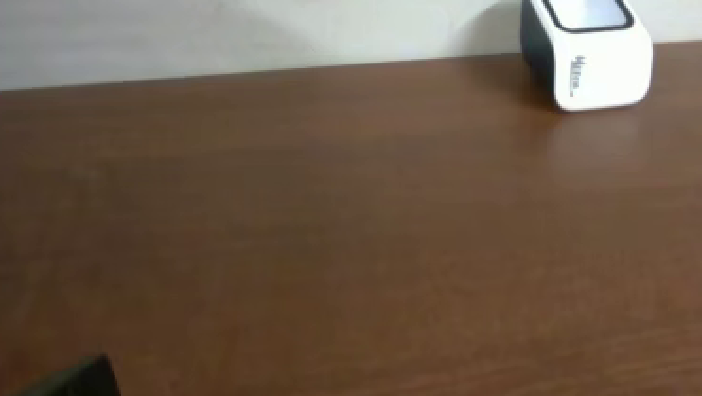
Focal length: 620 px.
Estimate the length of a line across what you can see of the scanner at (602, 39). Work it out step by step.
True size ≈ 11.9 cm
Edge pixels: (521, 43), (649, 37)
Size in the image = √((649 - 521)² + (43 - 37)²) = 128 px
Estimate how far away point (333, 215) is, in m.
0.416
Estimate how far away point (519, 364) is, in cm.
31.1
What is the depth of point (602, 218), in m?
0.410
